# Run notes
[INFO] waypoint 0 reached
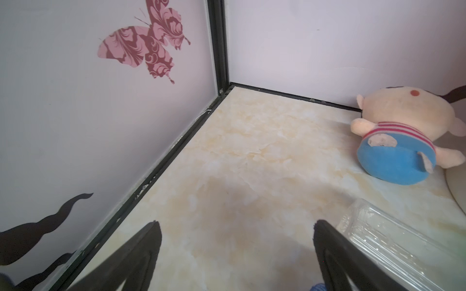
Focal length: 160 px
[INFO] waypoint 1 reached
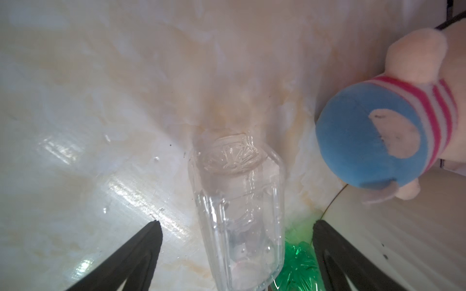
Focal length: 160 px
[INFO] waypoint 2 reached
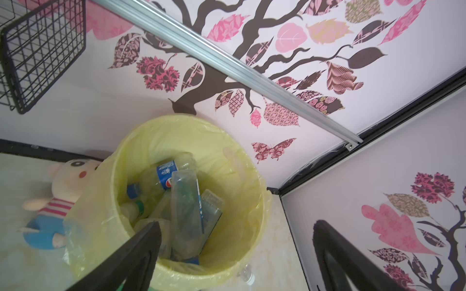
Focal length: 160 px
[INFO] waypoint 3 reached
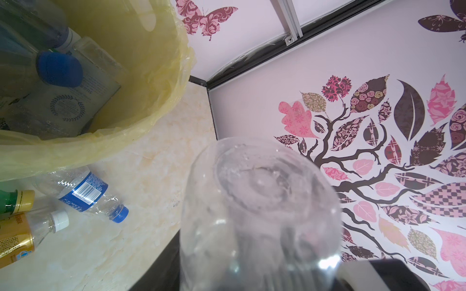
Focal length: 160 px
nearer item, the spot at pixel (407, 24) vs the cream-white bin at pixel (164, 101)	The cream-white bin at pixel (164, 101).
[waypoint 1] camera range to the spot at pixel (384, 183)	11.3 centimeters.
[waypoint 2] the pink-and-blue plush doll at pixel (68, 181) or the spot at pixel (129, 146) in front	The spot at pixel (129, 146).
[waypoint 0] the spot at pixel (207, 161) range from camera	29.7 centimeters.
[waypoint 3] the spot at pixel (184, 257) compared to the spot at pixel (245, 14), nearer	The spot at pixel (184, 257).
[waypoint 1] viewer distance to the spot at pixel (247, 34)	11.9 centimeters.
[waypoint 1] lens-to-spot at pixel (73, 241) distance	13.0 centimeters.
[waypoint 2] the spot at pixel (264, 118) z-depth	51.4 centimeters.
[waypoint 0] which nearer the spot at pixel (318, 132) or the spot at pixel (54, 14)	The spot at pixel (54, 14).
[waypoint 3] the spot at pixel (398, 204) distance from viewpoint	48.5 centimeters.
